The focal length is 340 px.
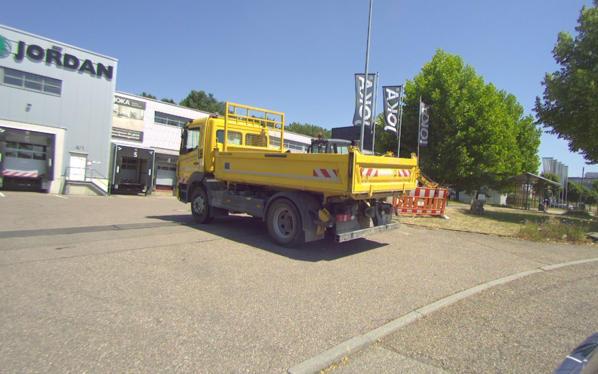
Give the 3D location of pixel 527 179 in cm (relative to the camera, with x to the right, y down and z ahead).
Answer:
(1743, -59, 2613)

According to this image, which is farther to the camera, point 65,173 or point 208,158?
point 65,173

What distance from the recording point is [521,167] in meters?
27.8

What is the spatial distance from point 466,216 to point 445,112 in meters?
13.0

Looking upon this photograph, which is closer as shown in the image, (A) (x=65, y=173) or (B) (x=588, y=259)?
(B) (x=588, y=259)

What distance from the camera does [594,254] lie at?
7.61 metres

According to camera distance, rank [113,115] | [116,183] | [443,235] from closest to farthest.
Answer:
[443,235] → [116,183] → [113,115]

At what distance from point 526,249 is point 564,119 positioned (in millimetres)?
8944

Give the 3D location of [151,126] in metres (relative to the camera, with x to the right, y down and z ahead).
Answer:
(-15.61, -6.17, 36.58)

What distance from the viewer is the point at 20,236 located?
6.32 meters

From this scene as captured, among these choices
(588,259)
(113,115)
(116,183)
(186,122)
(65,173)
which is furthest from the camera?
(113,115)

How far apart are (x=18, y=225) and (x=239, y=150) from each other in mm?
4917

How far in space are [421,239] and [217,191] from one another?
5041 millimetres

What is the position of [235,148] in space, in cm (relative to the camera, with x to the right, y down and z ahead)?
(-162, -94, 878)

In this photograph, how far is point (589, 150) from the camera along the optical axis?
62.8ft

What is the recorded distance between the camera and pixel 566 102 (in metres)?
14.9

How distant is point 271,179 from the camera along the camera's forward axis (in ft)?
23.0

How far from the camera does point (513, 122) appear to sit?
1049 inches

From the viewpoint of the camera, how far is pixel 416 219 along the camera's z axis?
1087 cm

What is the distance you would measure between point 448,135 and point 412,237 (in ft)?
55.2

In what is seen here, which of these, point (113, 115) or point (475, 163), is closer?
point (475, 163)

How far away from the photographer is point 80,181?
28.0 metres

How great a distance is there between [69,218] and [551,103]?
1742 centimetres
